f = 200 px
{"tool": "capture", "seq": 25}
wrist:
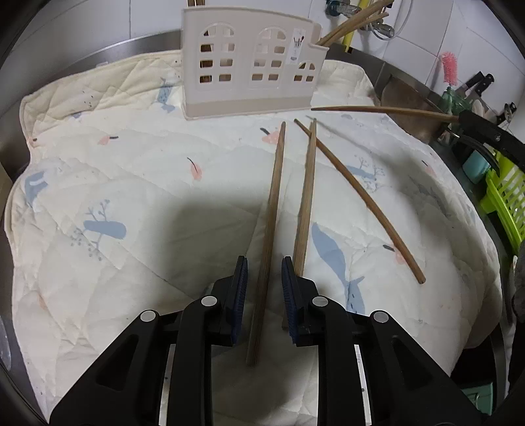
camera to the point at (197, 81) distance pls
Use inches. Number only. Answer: 7.2
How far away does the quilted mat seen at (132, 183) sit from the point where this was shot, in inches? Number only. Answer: 6.0
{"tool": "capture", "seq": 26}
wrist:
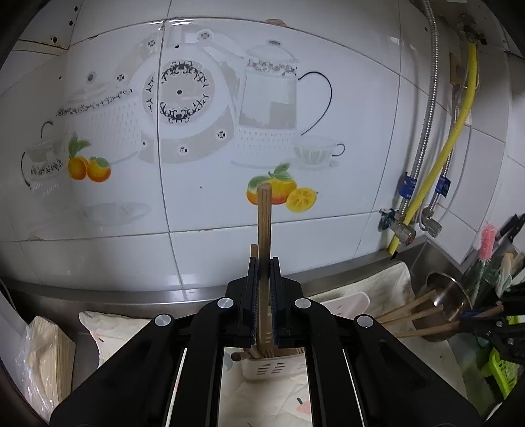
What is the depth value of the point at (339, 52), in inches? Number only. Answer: 7.0
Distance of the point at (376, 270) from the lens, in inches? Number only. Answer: 15.9
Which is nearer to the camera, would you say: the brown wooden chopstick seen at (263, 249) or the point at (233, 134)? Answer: brown wooden chopstick seen at (263, 249)
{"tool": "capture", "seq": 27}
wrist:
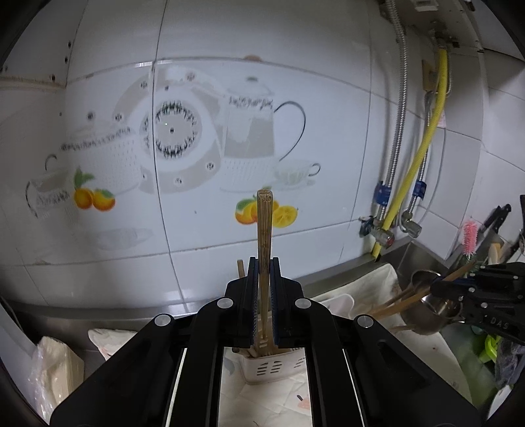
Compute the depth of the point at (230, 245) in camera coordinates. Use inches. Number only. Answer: 11.7
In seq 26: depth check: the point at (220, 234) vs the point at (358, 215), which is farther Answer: point at (358, 215)
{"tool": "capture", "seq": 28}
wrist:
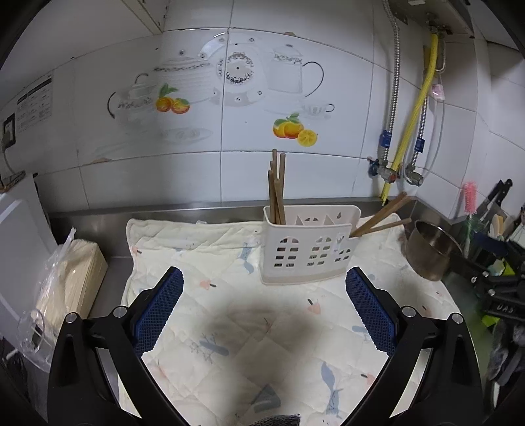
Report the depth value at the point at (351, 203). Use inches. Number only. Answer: 19.2
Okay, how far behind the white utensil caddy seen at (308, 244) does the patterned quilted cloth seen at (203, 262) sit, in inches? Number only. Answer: 2.6
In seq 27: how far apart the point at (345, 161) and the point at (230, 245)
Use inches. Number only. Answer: 9.0
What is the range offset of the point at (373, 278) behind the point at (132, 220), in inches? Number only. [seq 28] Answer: 2.3
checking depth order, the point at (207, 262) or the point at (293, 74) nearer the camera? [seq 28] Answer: point at (293, 74)
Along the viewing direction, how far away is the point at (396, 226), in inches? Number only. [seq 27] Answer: 17.4
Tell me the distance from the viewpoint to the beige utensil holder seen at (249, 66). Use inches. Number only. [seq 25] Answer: 7.4
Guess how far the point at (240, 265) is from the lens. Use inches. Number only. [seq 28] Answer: 16.3
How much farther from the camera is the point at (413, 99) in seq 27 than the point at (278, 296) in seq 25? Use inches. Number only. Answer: 7.7
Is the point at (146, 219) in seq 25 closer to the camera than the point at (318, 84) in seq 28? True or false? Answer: true
